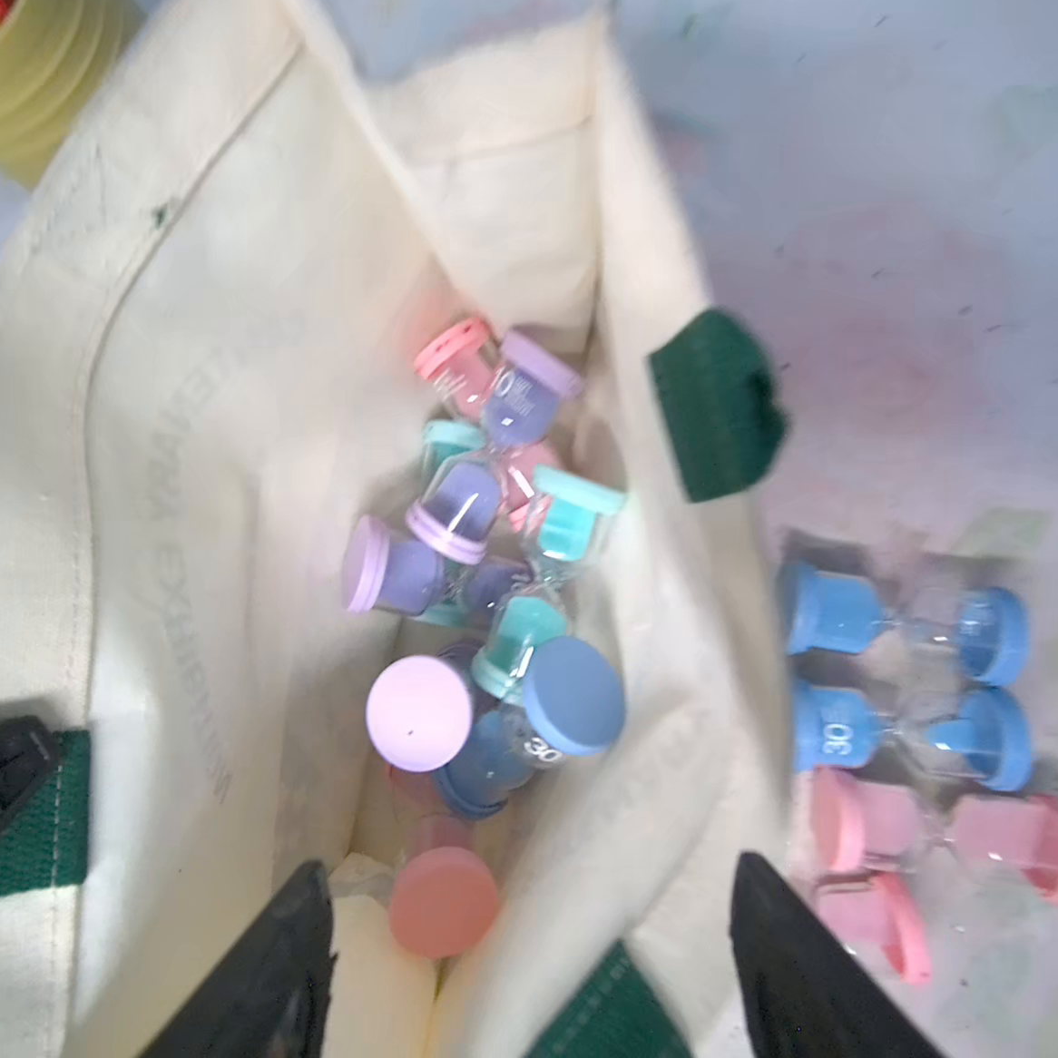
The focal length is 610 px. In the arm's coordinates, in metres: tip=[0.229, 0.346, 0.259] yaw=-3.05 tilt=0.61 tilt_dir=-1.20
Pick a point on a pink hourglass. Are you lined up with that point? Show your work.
Pink hourglass: pixel (443, 899)
Where the gripper would land if lowered vertically: (586, 718)
Gap right in the image ≈ -0.060 m
Gap up in the image ≈ -0.071 m
Image right, in the arm's axes = (cos(yaw), sin(yaw)) = (cos(-3.05), sin(-3.05)) = (-0.996, -0.091)
Image up, in the arm's axes = (-sin(yaw), cos(yaw)) = (0.091, -0.996)
Move = gap right × image right + gap up × image up = -0.060 × (-0.996, -0.091) + (-0.071) × (0.091, -0.996) = (0.053, 0.076) m
New position = tip + move = (0.229, 0.346) + (0.053, 0.076) = (0.282, 0.422) m
Distance to move = √(0.053² + 0.076²) = 0.093 m
Lined up (within 0.02 m)? 0.093 ≥ 0.02, so no
